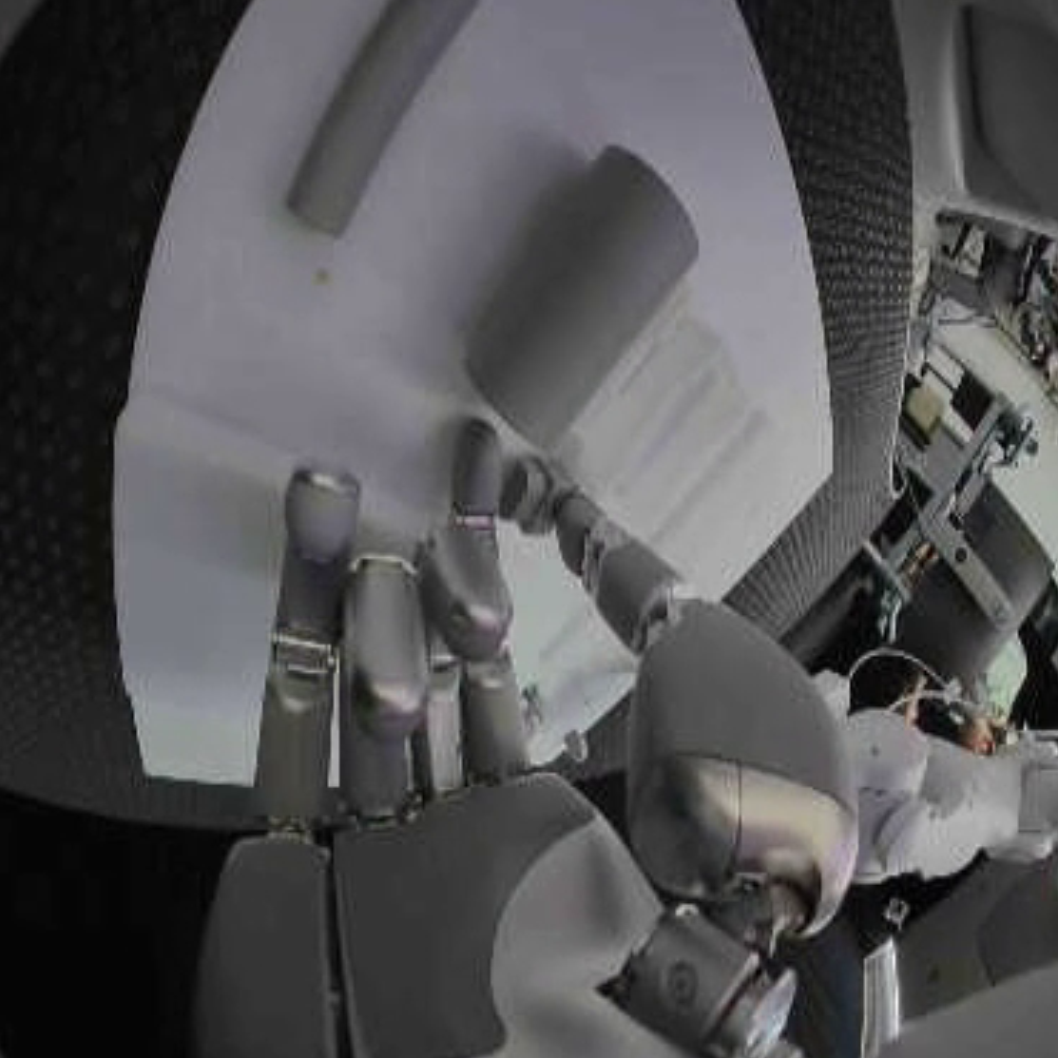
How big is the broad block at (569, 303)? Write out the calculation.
Physical size ≈ 5.7 cm
Opposite edges: (492, 405), (663, 181)
Size in the image = √((663 − 492)² + (405 − 181)²) = 282 px
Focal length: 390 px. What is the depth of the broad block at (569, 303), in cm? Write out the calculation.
Depth = focal length × physical size / size in the image = 390 × 5.7 / 282 = 7.9 cm
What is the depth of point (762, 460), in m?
0.203
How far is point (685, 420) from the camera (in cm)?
15.4
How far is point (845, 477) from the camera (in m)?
0.300
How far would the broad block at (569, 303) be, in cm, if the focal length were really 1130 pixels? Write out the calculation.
Depth = focal length × physical size / size in the image = 1130 × 5.7 / 282 = 22.8 cm
